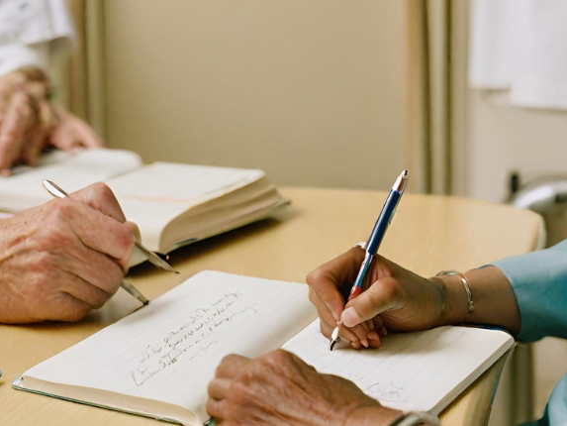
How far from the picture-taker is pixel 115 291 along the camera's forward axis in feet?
2.12

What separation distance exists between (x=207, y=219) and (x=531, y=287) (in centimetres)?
36

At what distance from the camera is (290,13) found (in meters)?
1.70

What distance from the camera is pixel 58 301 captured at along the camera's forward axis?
616 mm

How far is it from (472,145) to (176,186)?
840 mm

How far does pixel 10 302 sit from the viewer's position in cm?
62

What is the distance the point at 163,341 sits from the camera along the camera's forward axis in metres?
0.55

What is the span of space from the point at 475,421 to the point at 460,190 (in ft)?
3.86

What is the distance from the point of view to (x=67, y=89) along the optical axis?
1.96 metres

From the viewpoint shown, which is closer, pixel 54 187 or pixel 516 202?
pixel 54 187

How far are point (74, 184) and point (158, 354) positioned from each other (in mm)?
440

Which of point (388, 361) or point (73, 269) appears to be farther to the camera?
point (73, 269)

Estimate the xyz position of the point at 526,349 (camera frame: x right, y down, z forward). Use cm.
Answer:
(45, 25, 136)

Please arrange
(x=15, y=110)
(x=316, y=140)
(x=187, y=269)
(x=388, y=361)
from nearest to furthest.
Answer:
(x=388, y=361) < (x=187, y=269) < (x=15, y=110) < (x=316, y=140)

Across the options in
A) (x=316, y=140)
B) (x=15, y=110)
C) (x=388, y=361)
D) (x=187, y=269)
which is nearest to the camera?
(x=388, y=361)

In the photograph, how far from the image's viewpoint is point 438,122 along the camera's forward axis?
1550mm

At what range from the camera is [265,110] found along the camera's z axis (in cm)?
182

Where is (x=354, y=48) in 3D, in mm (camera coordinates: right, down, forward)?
(160, -369, 1648)

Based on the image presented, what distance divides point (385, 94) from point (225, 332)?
3.88 feet

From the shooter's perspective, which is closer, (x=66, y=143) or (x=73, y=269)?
(x=73, y=269)

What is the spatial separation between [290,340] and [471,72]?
1007 millimetres

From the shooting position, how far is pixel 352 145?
1.74m

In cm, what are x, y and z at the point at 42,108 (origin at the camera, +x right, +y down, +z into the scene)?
(-37, -16, 114)
